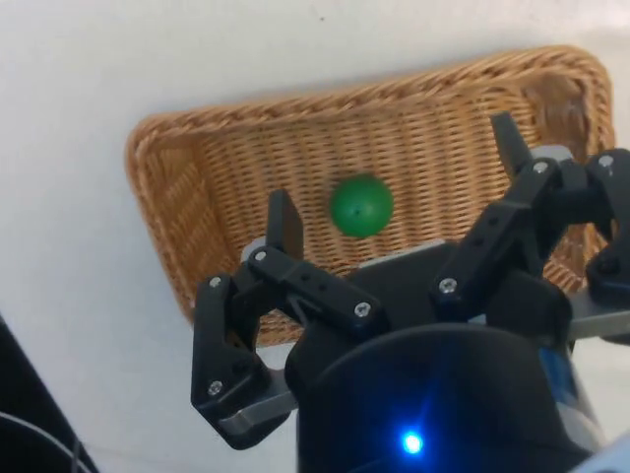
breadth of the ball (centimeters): 4.5
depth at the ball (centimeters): 40.6
